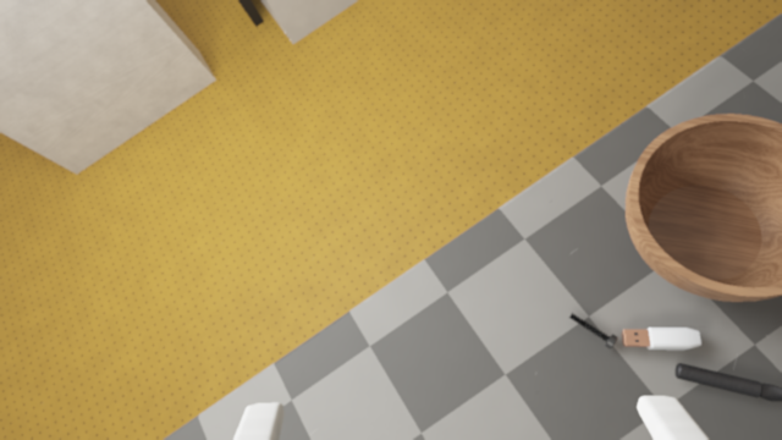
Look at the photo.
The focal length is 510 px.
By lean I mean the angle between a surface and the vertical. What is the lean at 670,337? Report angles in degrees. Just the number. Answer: 89
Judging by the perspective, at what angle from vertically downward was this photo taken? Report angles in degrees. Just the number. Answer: 25
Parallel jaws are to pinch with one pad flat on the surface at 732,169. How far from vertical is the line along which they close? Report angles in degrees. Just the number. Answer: 62
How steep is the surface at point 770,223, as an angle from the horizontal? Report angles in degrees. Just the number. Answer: 55
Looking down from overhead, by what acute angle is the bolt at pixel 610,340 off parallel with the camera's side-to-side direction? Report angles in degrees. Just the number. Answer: 38
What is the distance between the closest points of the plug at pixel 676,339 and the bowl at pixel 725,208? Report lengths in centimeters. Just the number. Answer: 1.8
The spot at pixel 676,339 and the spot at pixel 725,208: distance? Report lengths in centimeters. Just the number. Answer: 7.9
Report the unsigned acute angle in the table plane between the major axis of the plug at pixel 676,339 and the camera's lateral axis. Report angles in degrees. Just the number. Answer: 2
